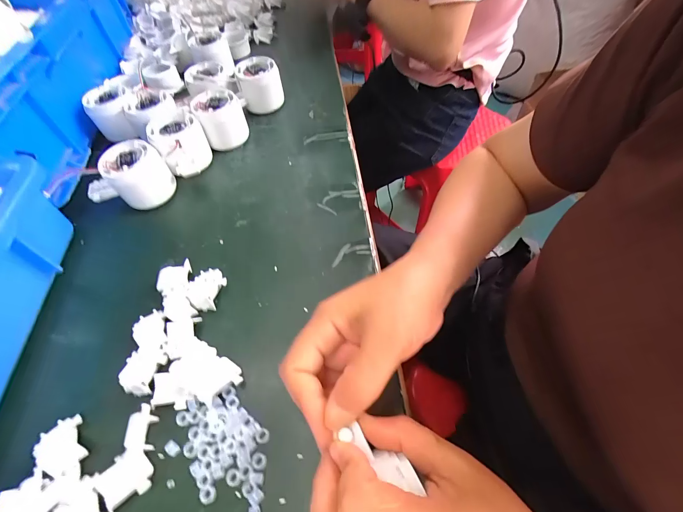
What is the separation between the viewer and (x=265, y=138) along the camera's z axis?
1.358ft

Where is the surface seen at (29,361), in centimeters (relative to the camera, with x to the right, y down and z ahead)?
(-26.3, 8.9, 26.7)

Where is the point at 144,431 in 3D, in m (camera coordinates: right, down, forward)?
(-0.143, 0.127, 0.229)

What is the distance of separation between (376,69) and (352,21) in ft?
1.338

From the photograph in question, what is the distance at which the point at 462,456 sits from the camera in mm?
171

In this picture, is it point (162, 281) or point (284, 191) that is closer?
point (162, 281)

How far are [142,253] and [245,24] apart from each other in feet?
1.608

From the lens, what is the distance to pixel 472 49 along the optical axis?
22.59 inches

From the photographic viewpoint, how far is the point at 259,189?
366mm

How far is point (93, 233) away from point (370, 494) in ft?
1.193

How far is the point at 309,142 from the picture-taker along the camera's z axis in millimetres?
407

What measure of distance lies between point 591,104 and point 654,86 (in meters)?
0.043

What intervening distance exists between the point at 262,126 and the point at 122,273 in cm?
25.0

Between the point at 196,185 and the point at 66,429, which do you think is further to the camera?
the point at 196,185

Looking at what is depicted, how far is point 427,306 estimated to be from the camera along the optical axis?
203 millimetres

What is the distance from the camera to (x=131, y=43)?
502 mm

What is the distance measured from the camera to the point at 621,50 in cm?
19.3

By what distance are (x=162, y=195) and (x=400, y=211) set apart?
3.750 feet

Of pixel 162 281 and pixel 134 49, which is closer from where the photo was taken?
pixel 162 281

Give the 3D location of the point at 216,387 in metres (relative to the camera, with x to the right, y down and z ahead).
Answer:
(-0.096, 0.101, 0.242)

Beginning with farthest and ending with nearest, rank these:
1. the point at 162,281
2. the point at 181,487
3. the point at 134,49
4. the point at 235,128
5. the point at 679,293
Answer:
1. the point at 134,49
2. the point at 235,128
3. the point at 162,281
4. the point at 181,487
5. the point at 679,293

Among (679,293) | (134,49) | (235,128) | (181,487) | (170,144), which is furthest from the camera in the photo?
(134,49)

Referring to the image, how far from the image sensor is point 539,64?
1.326m
